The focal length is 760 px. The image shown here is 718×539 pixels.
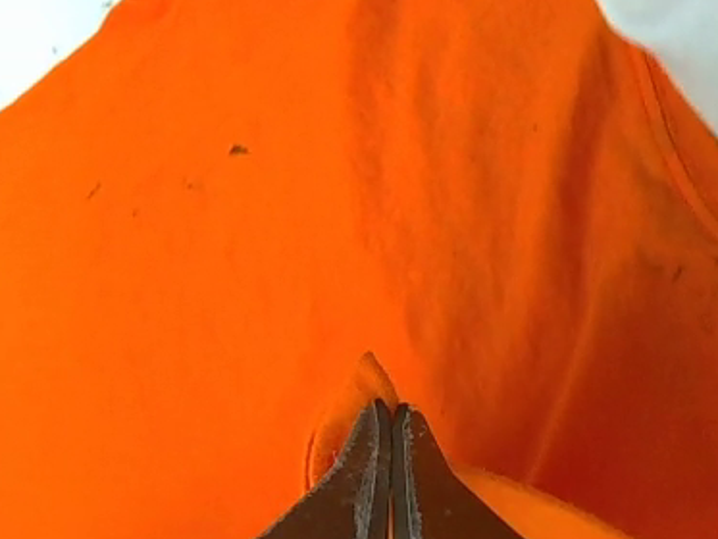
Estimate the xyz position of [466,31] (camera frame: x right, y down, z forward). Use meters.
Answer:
(0.047, -0.102, 0.329)

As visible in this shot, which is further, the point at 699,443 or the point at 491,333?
the point at 491,333

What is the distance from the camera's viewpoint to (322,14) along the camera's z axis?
0.363 meters

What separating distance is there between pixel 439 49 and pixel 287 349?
153mm

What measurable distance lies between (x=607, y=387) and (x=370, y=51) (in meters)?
0.184

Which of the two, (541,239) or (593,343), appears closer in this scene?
(593,343)

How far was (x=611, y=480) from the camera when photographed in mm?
263

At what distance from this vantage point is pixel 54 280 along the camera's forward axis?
1.488ft

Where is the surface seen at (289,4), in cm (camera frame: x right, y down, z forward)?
(-3.3, -12.7, 37.4)

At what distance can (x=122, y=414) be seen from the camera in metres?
0.413

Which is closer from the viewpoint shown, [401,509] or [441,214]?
[401,509]

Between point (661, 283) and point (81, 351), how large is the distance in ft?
1.047

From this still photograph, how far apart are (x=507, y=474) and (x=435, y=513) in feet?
0.673

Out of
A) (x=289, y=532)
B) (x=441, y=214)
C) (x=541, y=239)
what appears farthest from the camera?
(x=441, y=214)

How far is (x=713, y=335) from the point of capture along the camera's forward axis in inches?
9.84

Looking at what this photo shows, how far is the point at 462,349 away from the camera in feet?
1.000

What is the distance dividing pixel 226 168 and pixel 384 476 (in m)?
0.308

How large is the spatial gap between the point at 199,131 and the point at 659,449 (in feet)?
0.909

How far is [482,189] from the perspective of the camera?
1.027ft

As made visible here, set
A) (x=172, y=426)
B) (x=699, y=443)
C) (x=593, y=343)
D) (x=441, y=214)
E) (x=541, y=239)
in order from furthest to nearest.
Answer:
(x=172, y=426) > (x=441, y=214) > (x=541, y=239) > (x=593, y=343) > (x=699, y=443)

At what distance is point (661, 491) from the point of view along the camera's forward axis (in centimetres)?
25.5

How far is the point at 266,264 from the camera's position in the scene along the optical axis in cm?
37.2

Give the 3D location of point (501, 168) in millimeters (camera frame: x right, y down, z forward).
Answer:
(59, -41, 310)
